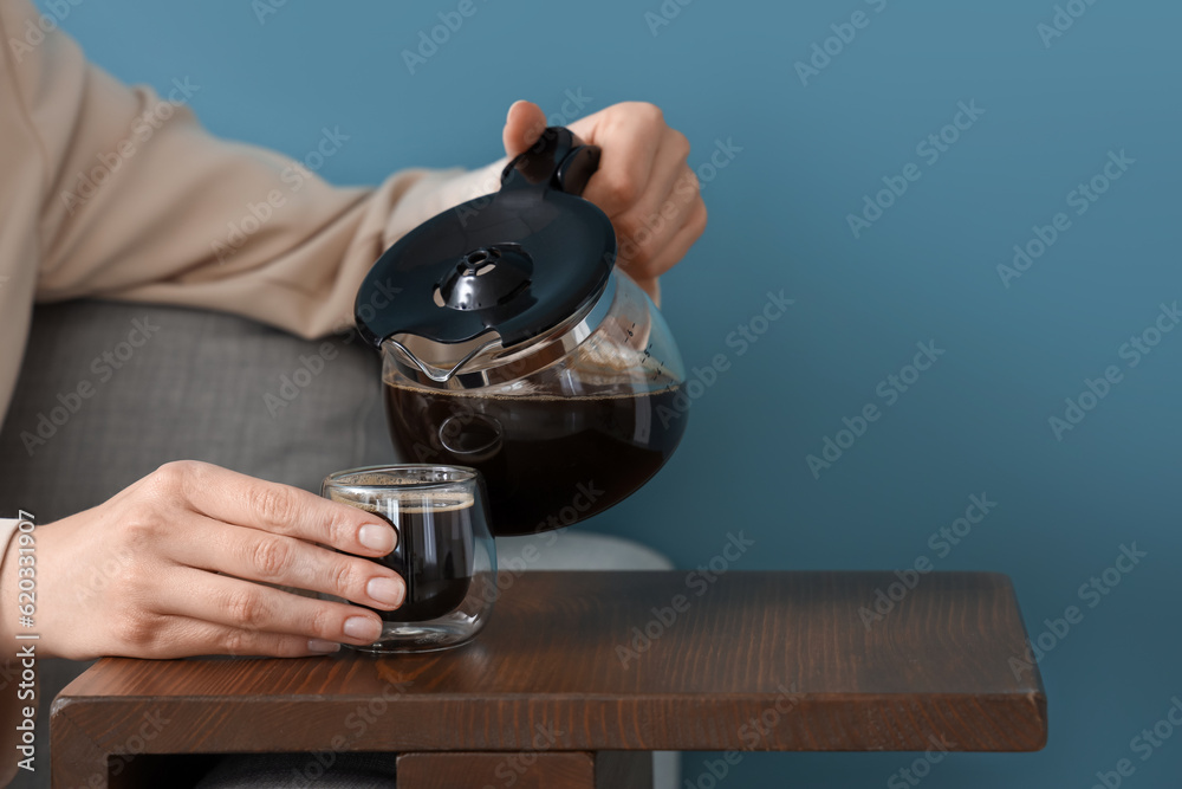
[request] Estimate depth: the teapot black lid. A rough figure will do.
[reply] 0.68 metres
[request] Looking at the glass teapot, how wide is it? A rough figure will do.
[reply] 0.15 metres
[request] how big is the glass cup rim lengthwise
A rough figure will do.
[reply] 0.07 metres
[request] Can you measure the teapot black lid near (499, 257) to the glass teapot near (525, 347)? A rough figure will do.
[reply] 0.04 metres
